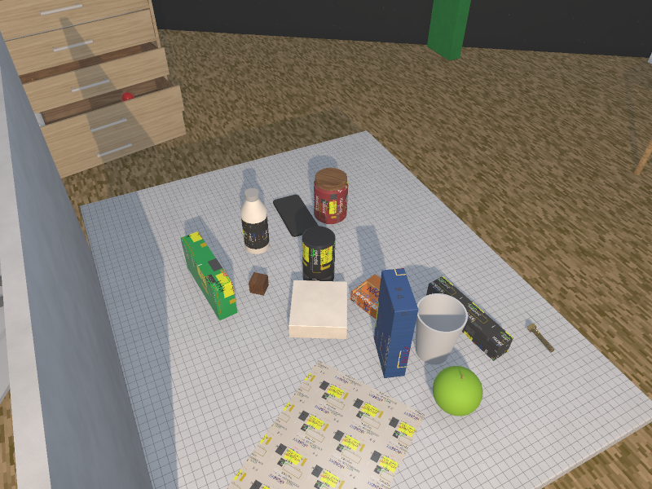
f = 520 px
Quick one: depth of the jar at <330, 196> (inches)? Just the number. 46.0
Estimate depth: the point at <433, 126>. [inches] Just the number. 107.5
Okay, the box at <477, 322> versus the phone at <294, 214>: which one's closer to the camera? box
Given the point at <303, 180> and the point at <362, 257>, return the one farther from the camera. point at <303, 180>
